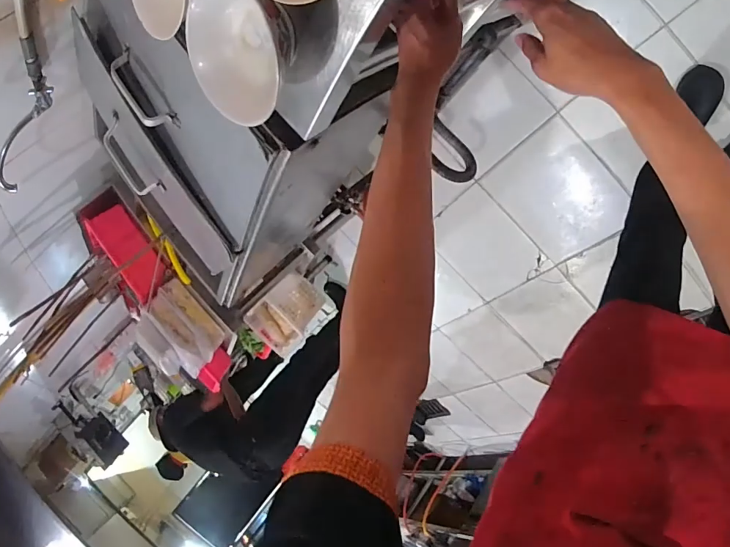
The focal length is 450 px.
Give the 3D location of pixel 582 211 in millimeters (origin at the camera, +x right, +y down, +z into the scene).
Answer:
(663, -192, 1263)

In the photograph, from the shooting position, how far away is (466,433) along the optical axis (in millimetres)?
2701

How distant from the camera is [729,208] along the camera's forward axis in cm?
21.9

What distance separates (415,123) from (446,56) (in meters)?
0.08

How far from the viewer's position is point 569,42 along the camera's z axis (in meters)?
0.29

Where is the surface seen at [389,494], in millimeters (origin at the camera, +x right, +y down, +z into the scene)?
(9, 150, 283)

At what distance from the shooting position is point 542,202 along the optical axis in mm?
1322

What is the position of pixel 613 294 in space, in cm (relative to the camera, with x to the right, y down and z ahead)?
(40.1, 3.7, 65.6)

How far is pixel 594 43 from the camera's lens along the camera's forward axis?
280 mm

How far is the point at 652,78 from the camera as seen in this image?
25.1 centimetres

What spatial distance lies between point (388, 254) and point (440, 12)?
244 millimetres

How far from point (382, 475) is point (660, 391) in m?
0.39

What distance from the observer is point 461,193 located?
148.6 cm

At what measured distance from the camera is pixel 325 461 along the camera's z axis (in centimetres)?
28.9

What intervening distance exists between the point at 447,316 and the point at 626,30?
4.642ft

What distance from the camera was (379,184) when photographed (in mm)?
402

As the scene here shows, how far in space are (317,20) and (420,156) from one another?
0.17 metres

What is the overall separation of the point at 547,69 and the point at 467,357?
1.91 metres
